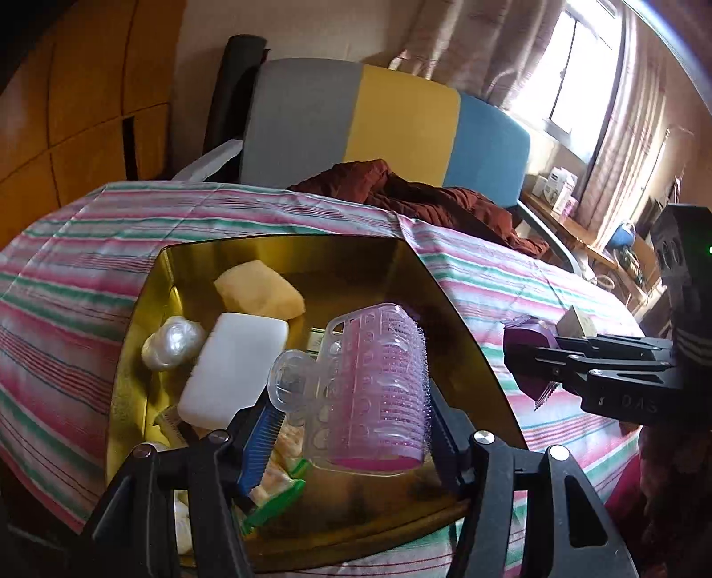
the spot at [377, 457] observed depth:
7.5 cm.
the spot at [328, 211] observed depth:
42.7 cm.
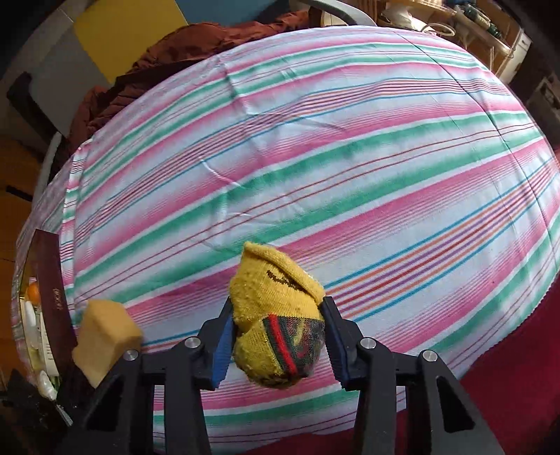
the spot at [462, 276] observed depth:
12.5 cm.
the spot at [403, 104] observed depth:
16.7 cm.
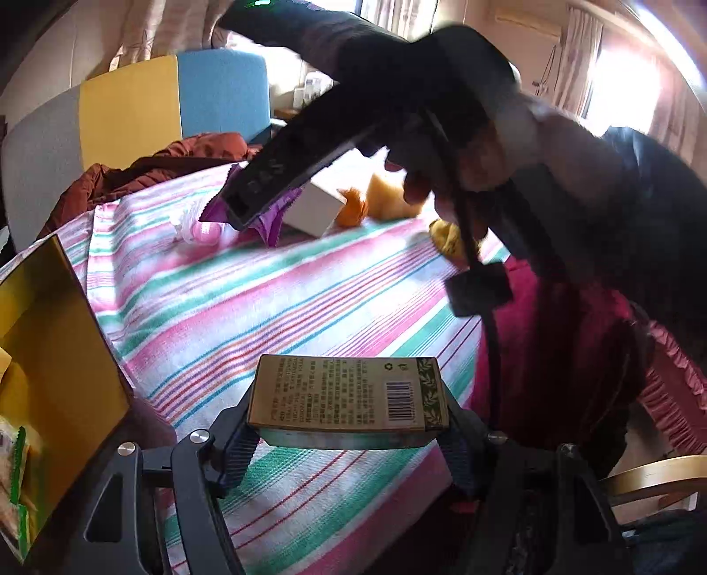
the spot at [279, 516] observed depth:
10.2 cm.
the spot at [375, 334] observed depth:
19.4 cm.
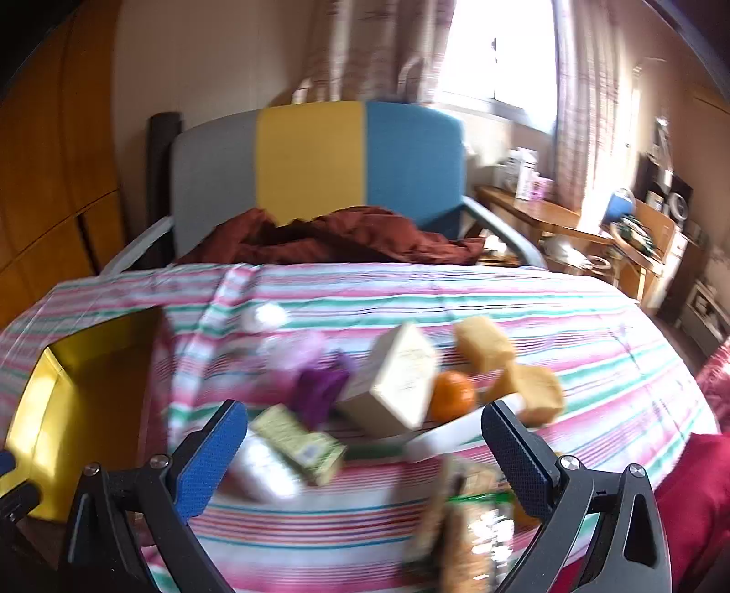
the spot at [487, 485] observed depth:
17.8 cm.
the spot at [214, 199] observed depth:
84.4 cm.
